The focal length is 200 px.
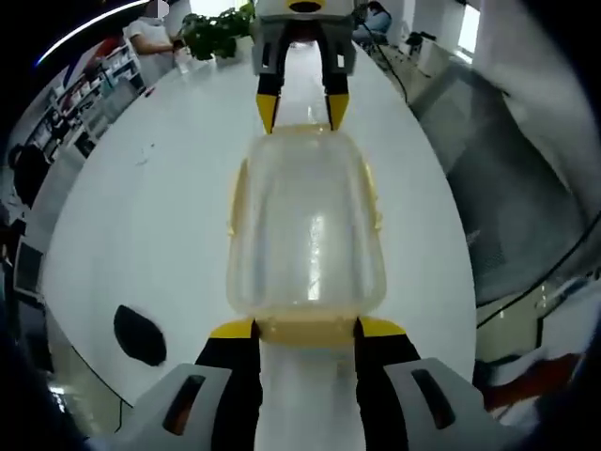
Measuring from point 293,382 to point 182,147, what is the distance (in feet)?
1.377

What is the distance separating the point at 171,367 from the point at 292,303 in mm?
182

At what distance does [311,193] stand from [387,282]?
12.8 centimetres

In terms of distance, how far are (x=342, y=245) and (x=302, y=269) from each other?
0.045 metres

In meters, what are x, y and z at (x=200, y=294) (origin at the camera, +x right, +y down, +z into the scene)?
(-0.119, 0.077, 0.195)

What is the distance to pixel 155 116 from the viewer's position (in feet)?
1.367

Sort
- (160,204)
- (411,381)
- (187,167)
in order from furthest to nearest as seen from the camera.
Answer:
(187,167) → (160,204) → (411,381)

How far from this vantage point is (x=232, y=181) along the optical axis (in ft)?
0.865

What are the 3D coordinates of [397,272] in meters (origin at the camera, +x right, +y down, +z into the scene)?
(0.102, 0.050, 0.200)

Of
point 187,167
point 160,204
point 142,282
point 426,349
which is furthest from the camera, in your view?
point 187,167

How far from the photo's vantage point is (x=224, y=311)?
18.7cm

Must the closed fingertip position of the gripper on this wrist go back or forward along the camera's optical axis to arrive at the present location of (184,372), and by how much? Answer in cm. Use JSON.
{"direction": "back", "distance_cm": 7.8}

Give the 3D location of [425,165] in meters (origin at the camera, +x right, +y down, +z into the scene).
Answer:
(0.195, -0.098, 0.270)

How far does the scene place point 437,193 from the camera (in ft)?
0.806

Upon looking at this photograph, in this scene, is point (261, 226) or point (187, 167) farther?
point (187, 167)

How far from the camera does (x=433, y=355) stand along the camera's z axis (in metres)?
0.153

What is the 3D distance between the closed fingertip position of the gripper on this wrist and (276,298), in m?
0.058

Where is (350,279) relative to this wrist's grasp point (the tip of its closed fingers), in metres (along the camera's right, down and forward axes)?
(0.045, 0.000, 0.057)

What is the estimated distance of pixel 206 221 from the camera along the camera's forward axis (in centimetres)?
23.7

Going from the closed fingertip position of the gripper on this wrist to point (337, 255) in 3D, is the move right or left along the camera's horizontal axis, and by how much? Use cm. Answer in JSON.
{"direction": "right", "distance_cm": 3.4}

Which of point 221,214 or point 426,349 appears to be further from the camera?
point 221,214

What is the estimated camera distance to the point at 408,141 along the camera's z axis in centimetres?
29.6

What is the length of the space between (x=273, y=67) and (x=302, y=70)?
1.422 ft

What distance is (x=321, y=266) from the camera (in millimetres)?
187

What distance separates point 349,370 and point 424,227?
0.623 feet

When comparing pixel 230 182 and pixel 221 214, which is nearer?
pixel 221 214

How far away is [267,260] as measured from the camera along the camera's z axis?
19.2 cm
